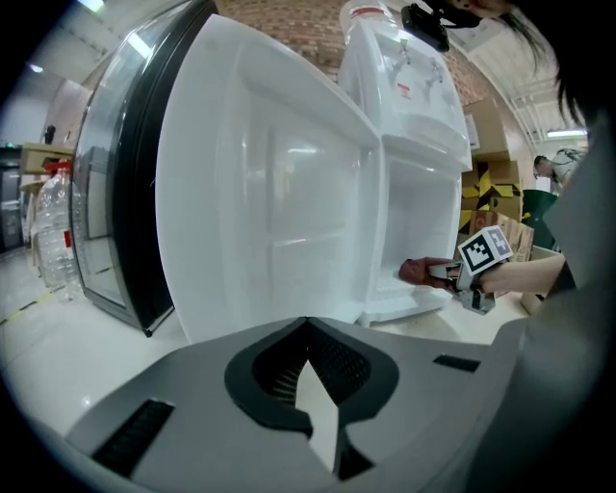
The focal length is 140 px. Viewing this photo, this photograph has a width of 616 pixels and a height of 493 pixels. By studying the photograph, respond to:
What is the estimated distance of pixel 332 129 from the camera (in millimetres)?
167

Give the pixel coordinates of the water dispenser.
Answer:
[400, 72]

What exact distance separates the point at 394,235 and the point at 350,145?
1.236 feet

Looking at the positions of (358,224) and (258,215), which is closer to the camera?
(258,215)

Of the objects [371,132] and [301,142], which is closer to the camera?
[301,142]

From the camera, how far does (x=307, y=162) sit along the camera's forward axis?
6.00 inches

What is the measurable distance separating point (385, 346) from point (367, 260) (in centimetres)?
21.7

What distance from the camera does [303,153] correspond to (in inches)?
5.74

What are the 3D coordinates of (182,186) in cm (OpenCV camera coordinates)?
(-6.0, -2.9, 5.4)

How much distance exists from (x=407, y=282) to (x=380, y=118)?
42.5 cm

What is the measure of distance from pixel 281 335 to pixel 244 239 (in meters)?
0.079

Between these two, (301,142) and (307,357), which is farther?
(301,142)

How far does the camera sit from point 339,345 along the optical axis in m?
0.070

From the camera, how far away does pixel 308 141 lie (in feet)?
0.480

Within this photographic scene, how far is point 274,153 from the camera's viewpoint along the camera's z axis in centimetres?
12.1

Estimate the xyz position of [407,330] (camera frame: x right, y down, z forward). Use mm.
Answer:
(244, 209, 285)

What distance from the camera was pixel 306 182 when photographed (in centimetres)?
15.7

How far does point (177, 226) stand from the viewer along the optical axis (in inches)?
2.19
